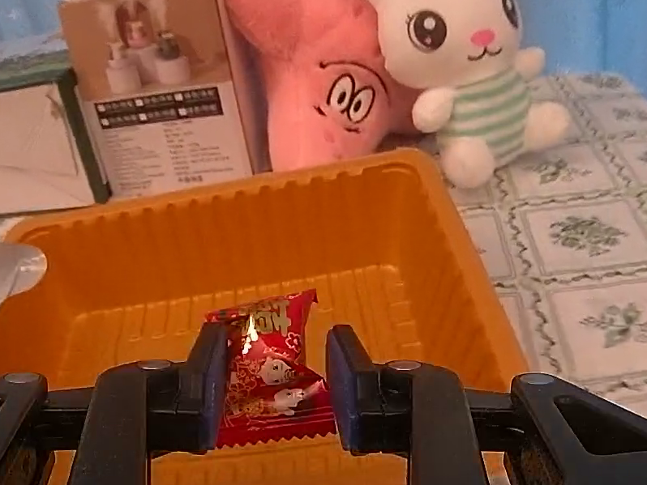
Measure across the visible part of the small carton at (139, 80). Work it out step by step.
Real size ~ 14.6 cm
Edge pixels: (78, 93), (249, 59)
Apparent size = sqrt((249 - 78)**2 + (93 - 59)**2) = 174 px
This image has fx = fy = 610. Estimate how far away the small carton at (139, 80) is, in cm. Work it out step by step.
Distance from the camera = focal length * real size / apparent size = 610 * 14.6 / 174 = 51.2 cm
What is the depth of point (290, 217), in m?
0.36
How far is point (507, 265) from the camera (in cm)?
36.2
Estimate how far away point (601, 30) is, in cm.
58.7
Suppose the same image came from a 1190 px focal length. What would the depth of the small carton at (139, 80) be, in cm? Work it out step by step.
Distance from the camera = focal length * real size / apparent size = 1190 * 14.6 / 174 = 99.9 cm
